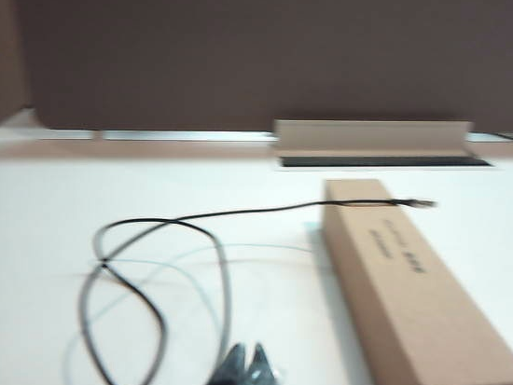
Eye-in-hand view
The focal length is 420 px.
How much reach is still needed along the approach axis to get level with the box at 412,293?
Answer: 16.3 centimeters.
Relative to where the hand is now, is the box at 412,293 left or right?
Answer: Right.
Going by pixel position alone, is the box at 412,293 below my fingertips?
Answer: No.
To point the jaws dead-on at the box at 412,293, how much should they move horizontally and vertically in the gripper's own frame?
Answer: Right 9.4 centimeters, down 12.9 centimeters.
